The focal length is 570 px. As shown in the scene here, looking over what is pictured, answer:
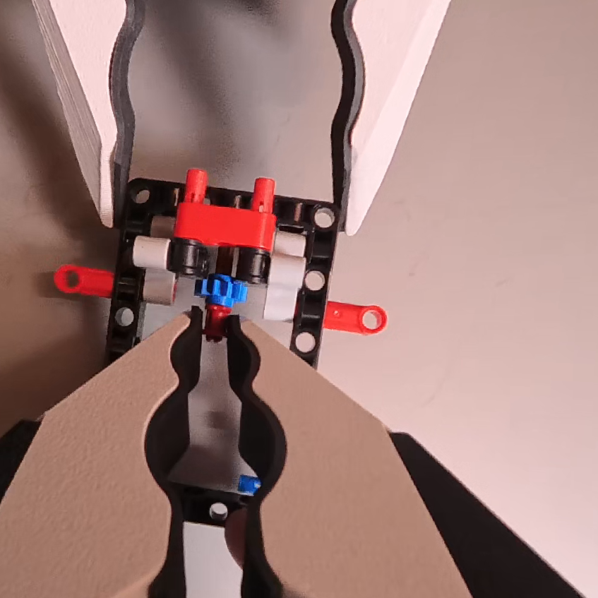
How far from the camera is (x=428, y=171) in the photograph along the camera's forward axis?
0.671 feet

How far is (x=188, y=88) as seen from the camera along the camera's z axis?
185 millimetres

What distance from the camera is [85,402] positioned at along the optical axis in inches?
3.71

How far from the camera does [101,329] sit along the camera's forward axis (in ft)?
0.528

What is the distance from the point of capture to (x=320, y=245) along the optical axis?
154mm

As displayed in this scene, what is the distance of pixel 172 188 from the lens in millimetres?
150

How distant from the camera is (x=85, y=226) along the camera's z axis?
0.166 m

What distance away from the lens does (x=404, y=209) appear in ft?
0.652
